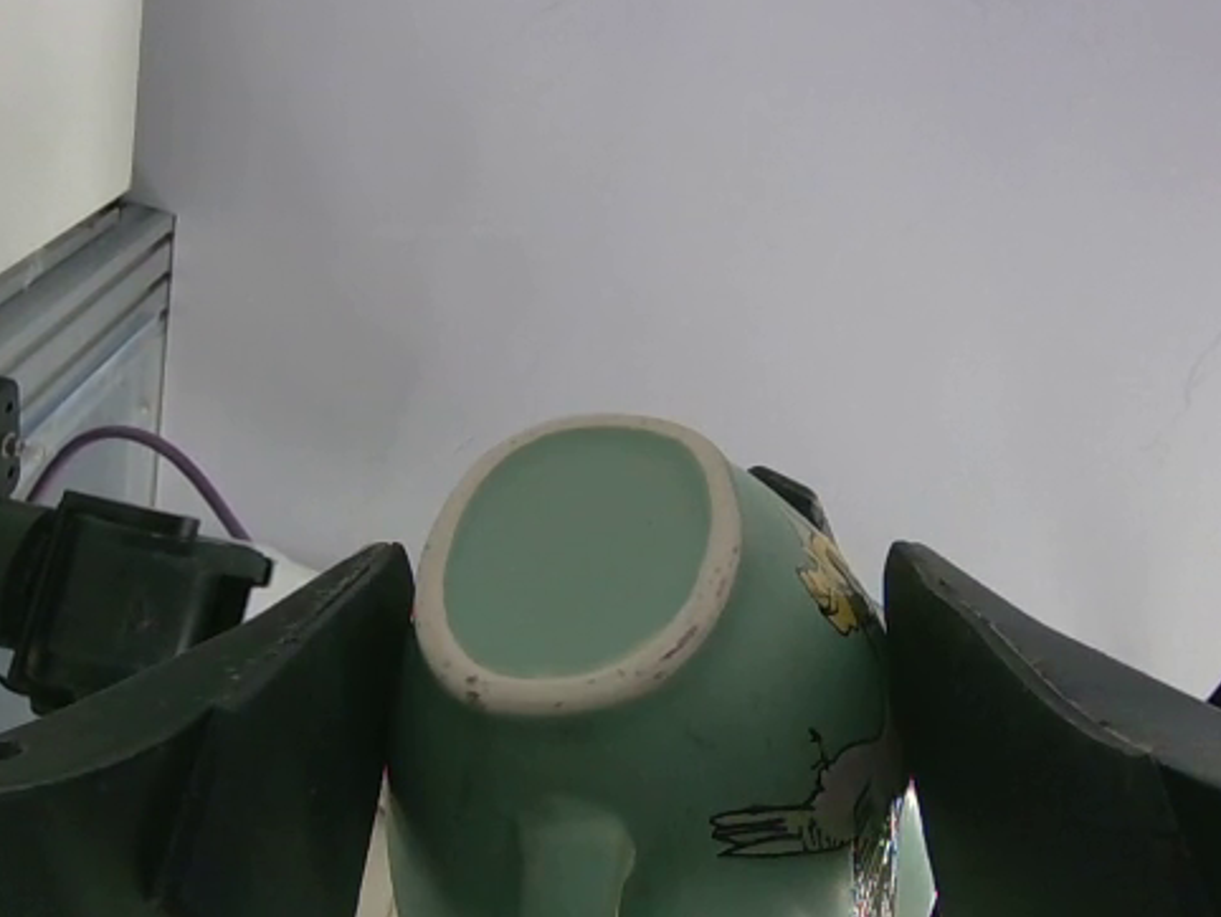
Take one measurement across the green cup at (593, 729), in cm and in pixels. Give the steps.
Physical size: about 6.4 cm
Opposite edges: (396, 729), (895, 729)
Apparent size = 895 - 396 = 499 px
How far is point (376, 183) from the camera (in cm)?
65.6
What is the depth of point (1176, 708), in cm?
8.4
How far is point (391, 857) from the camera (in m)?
0.129
